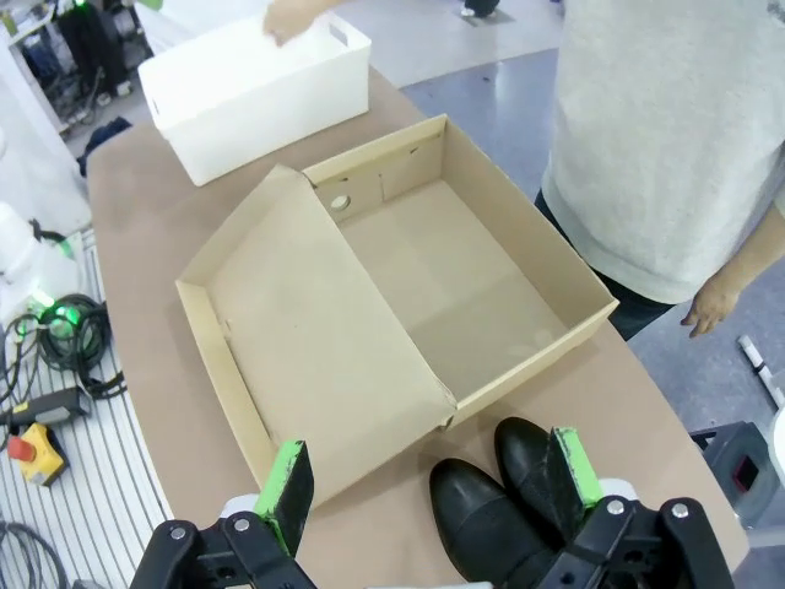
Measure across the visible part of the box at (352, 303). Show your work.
True size: about 42.3 cm
Edges: (213, 384), (528, 202)
Size in pixels = sqrt((528 - 213)^2 + (384 - 202)^2) = 364 px
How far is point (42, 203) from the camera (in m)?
1.462
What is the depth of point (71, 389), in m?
0.587
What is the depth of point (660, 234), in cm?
51.2
